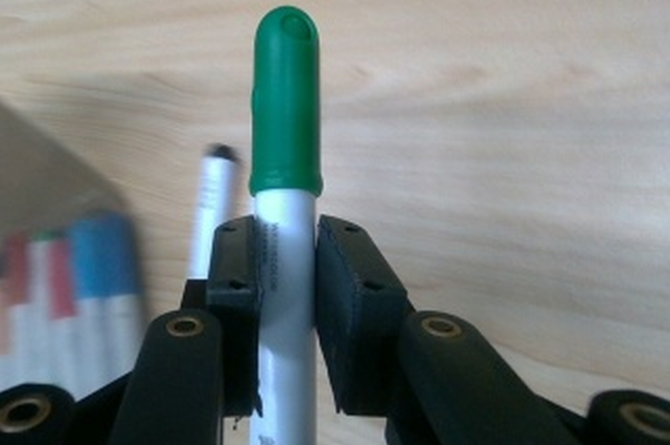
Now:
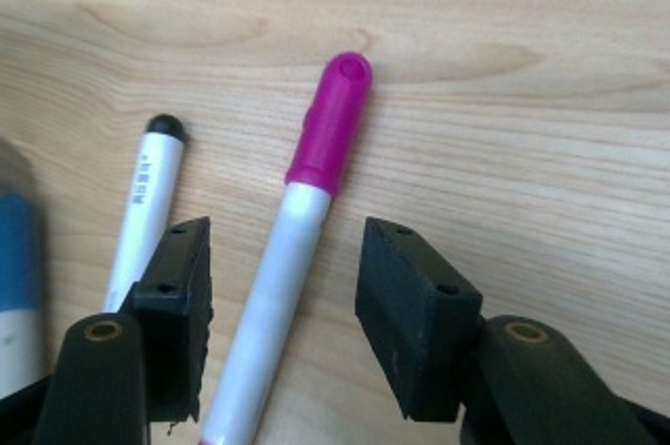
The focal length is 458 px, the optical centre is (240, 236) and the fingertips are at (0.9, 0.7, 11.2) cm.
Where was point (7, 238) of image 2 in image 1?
[110, 245]
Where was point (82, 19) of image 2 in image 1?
[149, 84]
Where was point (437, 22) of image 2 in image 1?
[411, 54]
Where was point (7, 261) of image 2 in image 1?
[115, 262]
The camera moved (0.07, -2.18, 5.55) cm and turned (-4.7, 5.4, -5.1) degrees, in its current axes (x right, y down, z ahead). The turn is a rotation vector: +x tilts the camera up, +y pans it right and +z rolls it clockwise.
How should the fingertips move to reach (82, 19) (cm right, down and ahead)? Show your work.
Match in image 1: (149, 84)
Lens distortion: small
Without the rotation = (149, 84) rotated by (4.7, -5.4, 5.1) degrees = (116, 27)
Parallax in x = 116 - 82 = 34 px
Pixels from centre = 116 - 240 = -124 px
Depth = (focal length × move right - pixels from centre × move ahead) / parallax = (458 × 0.07 - (-124) × 5.55) / 34 = (32.06 - (-688.2)) / 34 = 720.26 / 34 = 21.2 cm
Right of the camera = (x - centre x) × depth / focal length = (82 - 240) × 21.2 / 458 = -7.3 cm
Down from the camera = (y - centre y) × depth / focal length = (19 - 236) × 21.2 / 458 = -10.0 cm
From the fingertips = (right, down, depth) - fingertips = (-7.3, -10.0, 21.2) - (0.9, 0.7, 11.2) = (-8.2, -10.7, 10.0) cm
Would the fingertips close on that exact spot? no
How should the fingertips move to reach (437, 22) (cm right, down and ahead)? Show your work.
Match in image 1: (411, 54)
Lens distortion: small
Without the rotation = (411, 54) rotated by (4.7, -5.4, 5.1) degrees = (385, 30)
Parallax in x = 385 - 437 = -52 px
Pixels from centre = 385 - 240 = 145 px
Depth = (focal length × move right - pixels from centre × move ahead) / parallax = (458 × 0.07 - 145 × 5.55) / (-52) = (32.06 - 804.75) / (-52) = -772.69 / (-52) = 14.9 cm
Right of the camera ≈ 6.5 cm
Down from the camera ≈ -7.1 cm
From the fingertips = (right, down, depth) - fingertips = (6.5, -7.1, 14.9) - (0.9, 0.7, 11.2) = (5.6, -7.8, 3.7) cm
Would the fingertips close on that exact spot? no
